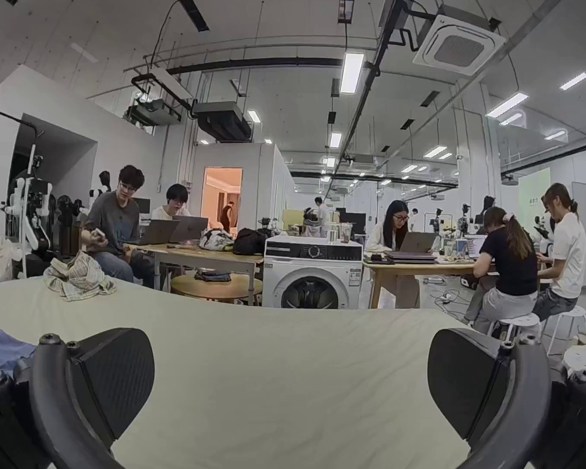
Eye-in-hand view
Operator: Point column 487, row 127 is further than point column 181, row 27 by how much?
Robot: 1.03 meters.
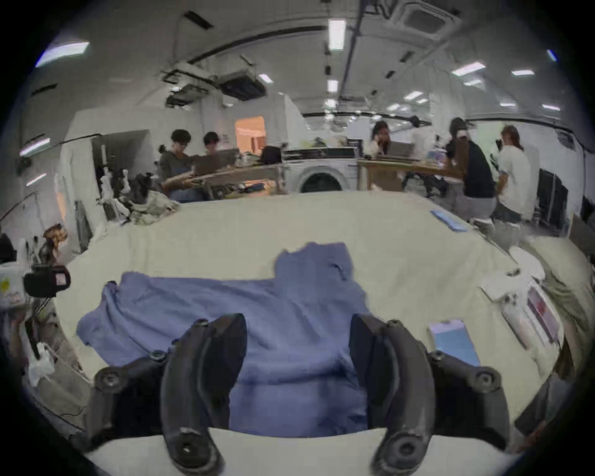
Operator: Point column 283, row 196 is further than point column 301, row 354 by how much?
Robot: 0.82 meters.
